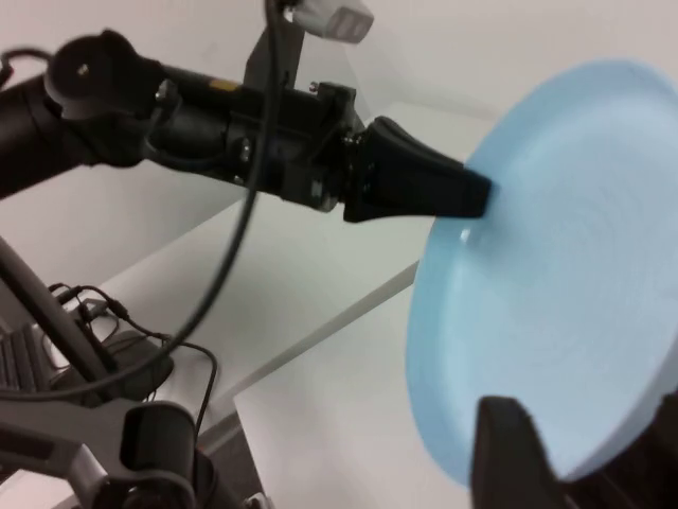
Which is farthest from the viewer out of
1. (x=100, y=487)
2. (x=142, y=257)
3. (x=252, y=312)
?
(x=142, y=257)

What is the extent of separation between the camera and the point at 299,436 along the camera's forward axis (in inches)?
24.97

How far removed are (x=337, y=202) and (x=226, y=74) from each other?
2.702ft

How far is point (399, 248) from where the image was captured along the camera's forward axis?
31.89 inches

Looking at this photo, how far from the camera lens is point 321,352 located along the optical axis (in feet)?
2.371

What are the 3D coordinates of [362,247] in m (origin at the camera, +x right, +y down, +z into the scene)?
(0.035, -0.028, 0.853)

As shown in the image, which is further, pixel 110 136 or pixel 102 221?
pixel 102 221

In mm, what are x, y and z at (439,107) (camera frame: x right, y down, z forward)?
(170, -268, 1073)

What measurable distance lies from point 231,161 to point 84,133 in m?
0.079

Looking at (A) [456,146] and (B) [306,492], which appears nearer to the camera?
(B) [306,492]

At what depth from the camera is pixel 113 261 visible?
1163 millimetres

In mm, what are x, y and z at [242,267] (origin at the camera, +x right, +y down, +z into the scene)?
(-142, -1, 964)

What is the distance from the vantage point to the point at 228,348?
0.812 m

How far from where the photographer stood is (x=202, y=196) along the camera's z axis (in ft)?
3.873

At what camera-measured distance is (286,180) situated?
12.00 inches

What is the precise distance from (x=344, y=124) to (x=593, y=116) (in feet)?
0.368

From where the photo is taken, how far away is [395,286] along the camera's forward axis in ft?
2.554

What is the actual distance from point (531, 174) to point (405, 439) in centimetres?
34.0

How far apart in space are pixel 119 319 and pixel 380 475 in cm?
58.2

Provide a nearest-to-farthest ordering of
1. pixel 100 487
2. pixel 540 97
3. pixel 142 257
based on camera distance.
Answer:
pixel 540 97, pixel 100 487, pixel 142 257

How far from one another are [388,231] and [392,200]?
537 millimetres

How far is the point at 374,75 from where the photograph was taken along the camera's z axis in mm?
1182
